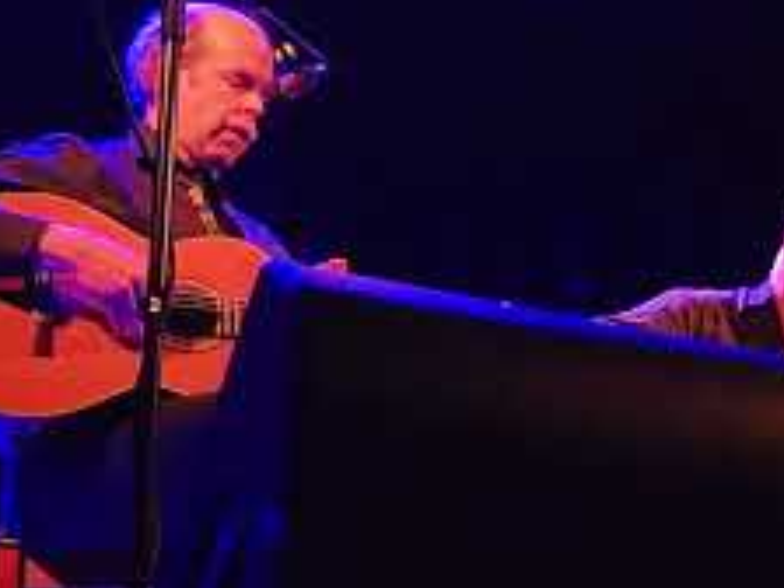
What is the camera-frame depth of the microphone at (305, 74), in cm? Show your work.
Edge pixels: (288, 47), (288, 101)
Real size parallel to the image plane ≈ 9.3 cm
Size in pixels = 101 − 47 = 54 px
Focal length ≈ 1400 px
Depth = focal length × real size ÷ size in pixels = 1400 × 9.3 ÷ 54 = 241.1 cm
